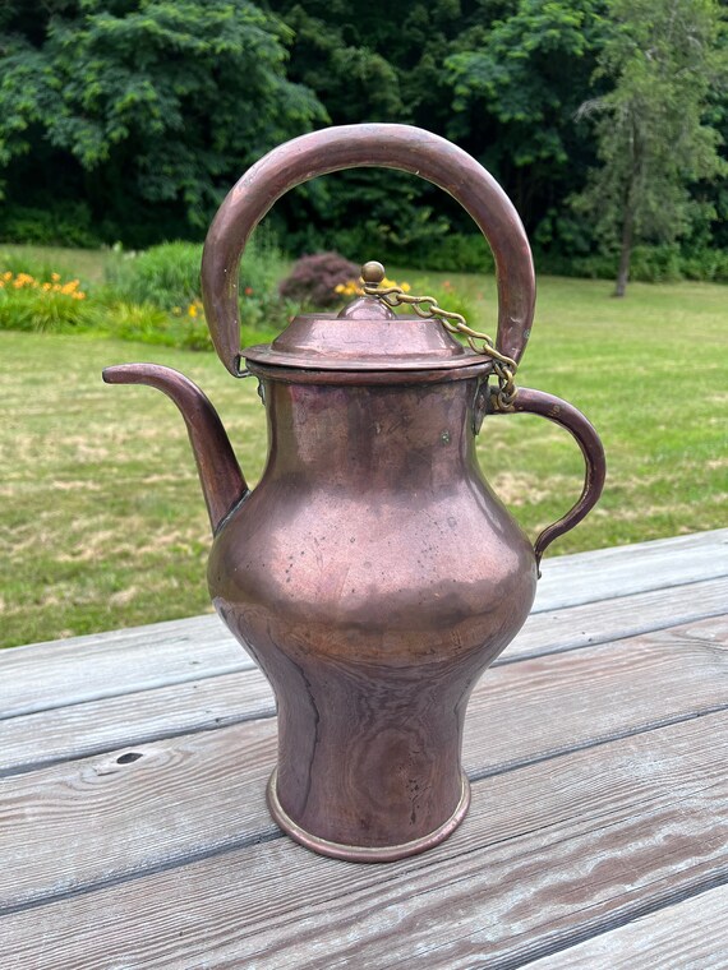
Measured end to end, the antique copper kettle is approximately 0.393 m.
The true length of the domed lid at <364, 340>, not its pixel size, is 0.128 m.
